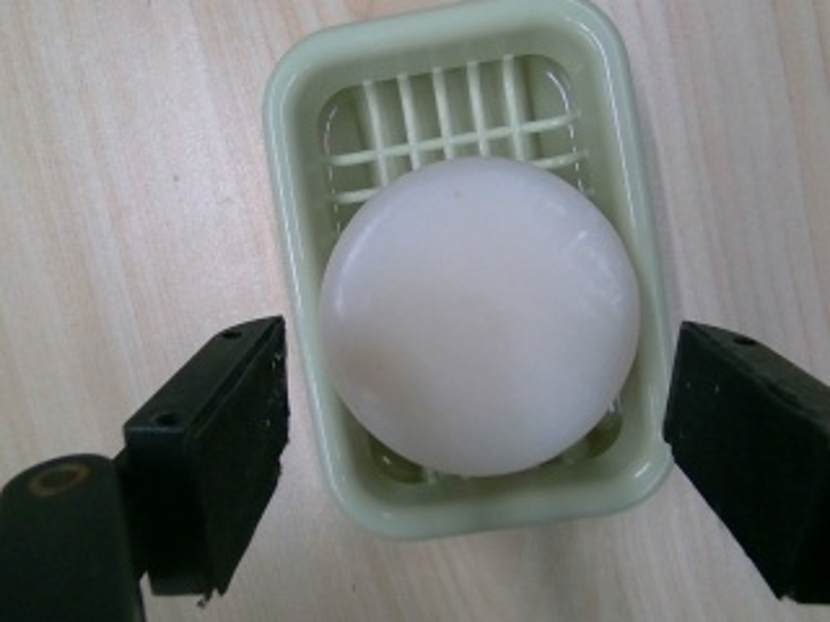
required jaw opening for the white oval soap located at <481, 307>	6cm
